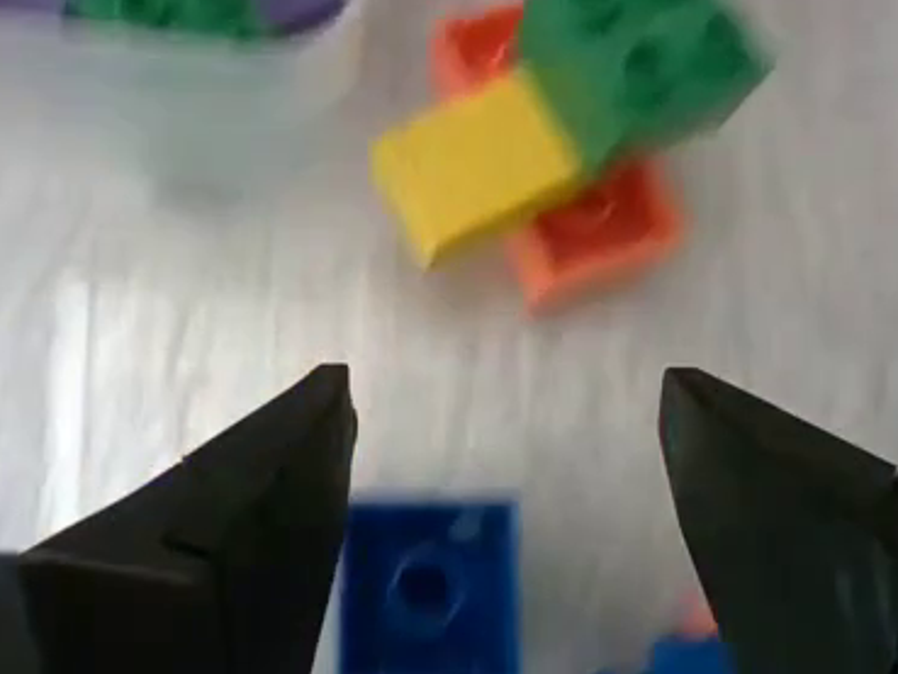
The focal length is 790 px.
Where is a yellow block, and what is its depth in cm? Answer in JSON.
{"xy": [480, 164], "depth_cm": 14.8}
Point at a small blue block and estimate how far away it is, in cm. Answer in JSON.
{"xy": [431, 587], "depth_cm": 14.3}
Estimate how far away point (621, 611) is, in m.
0.162
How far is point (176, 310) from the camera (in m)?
0.175
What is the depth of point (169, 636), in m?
0.052
